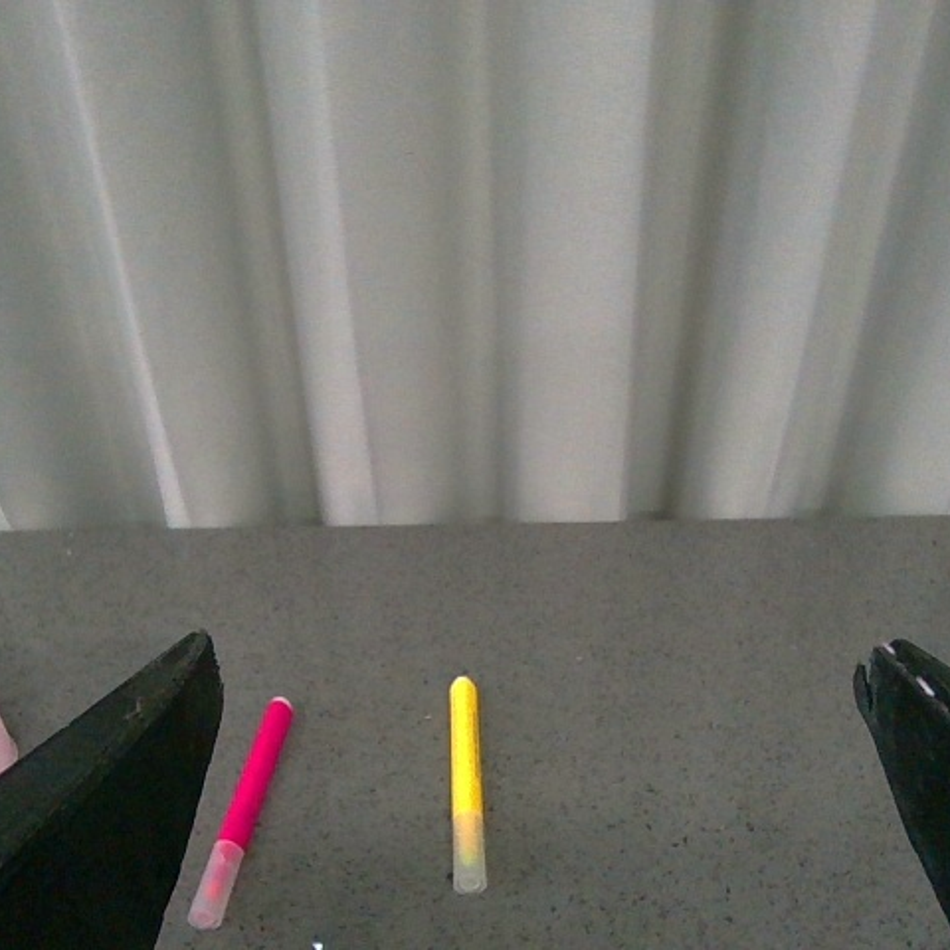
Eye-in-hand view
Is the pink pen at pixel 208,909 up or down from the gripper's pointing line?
down
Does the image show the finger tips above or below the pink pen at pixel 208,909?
above
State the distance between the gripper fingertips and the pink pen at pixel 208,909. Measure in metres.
0.326 metres
